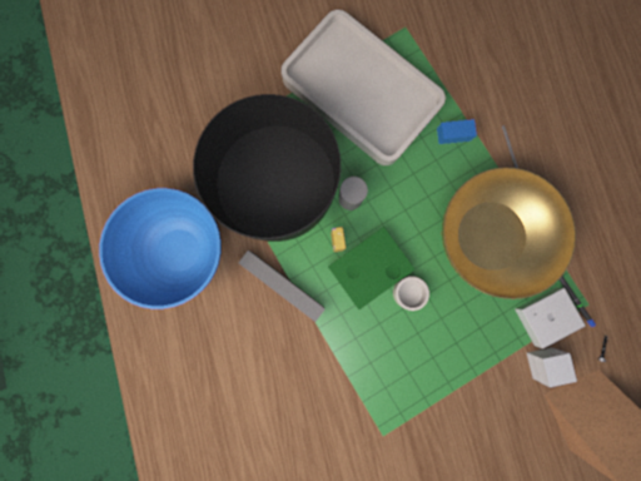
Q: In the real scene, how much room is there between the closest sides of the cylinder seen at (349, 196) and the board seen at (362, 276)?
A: 0.043 metres
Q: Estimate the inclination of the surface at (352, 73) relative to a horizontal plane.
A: 0 deg
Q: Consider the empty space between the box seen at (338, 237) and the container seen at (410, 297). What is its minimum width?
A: 0.087 metres
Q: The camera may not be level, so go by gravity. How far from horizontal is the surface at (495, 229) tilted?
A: 0 deg
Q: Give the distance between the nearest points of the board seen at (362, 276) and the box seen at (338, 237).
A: 0.006 metres
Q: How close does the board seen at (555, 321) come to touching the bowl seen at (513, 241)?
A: 0.028 metres
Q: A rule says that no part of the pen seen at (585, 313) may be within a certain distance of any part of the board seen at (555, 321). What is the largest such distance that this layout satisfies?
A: 0.008 metres
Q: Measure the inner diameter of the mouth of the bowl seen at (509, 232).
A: 0.166 metres
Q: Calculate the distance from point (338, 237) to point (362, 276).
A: 0.073 metres
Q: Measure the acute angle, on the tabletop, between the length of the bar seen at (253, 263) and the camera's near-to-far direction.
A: 55 deg
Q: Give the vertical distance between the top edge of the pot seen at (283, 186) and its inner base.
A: 0.082 metres
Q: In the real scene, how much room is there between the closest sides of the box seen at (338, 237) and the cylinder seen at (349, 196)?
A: 0.034 metres
